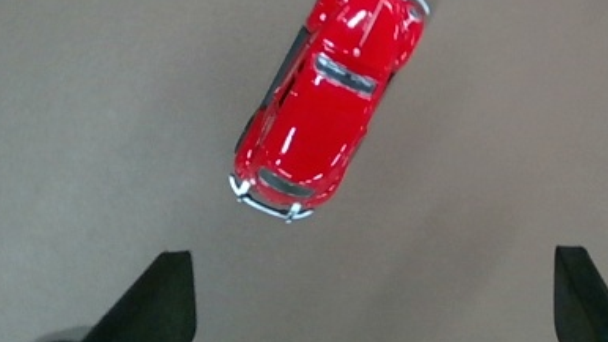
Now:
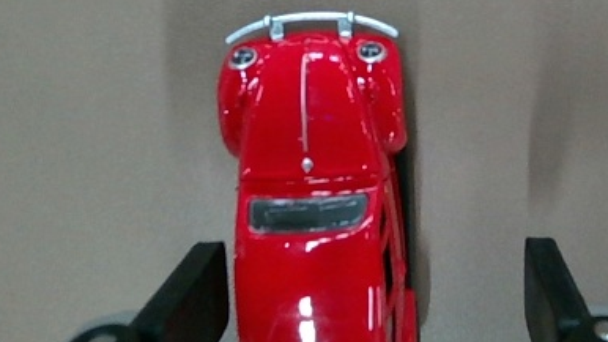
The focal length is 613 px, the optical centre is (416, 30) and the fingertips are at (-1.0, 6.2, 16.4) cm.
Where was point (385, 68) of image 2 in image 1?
[415, 27]
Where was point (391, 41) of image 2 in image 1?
[423, 15]
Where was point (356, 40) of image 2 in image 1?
[407, 3]
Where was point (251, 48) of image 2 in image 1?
out of view
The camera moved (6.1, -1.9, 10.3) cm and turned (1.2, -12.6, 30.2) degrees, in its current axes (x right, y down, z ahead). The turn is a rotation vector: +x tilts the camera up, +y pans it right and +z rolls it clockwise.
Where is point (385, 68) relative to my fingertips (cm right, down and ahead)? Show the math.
Same point in image 1: (415, 27)
Lens distortion: small
Corrected for the turn = (415, 27) rotated by (-1.2, 12.6, -30.2) degrees = (548, 5)
Shift in x = 548 - 385 = 163 px
Pixels from centre = 548 - 416 = 132 px
Depth = (focal length * move right - pixels from centre * move ahead) / shift = (613 * 6.1 - 132 * 10.3) / 163 = (3739.3 - 1359.6) / 163 = 2379.7 / 163 = 14.6 cm
Right of the camera = (x - centre x) * depth / focal length = (385 - 416) * 14.6 / 613 = -0.7 cm
Down from the camera = (y - centre y) * depth / focal length = (68 - 30) * 14.6 / 613 = 0.9 cm
From the fingertips = (right, down, depth) - fingertips = (-0.7, 0.9, 14.6) - (-1.0, 6.2, 16.4) = (0.3, -5.3, -1.8) cm
Would the fingertips close on that exact spot? no
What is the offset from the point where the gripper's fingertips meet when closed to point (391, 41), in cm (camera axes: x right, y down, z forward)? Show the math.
Same point in image 1: (423, 15)
Lens distortion: small
Corrected for the turn = (423, 15) rotated by (-1.2, 12.6, -30.2) degrees = (549, -10)
Shift in x = 549 - 391 = 158 px
Pixels from centre = 549 - 416 = 133 px
Depth = (focal length * move right - pixels from centre * move ahead) / shift = (613 * 6.1 - 133 * 10.3) / 158 = (3739.3 - 1369.9) / 158 = 2369.4 / 158 = 15.0 cm
Right of the camera = (x - centre x) * depth / focal length = (391 - 416) * 15.0 / 613 = -0.6 cm
Down from the camera = (y - centre y) * depth / focal length = (41 - 30) * 15.0 / 613 = 0.3 cm
From the fingertips = (right, down, depth) - fingertips = (-0.6, 0.3, 15.0) - (-1.0, 6.2, 16.4) = (0.4, -5.9, -1.4) cm
Would the fingertips close on that exact spot? no
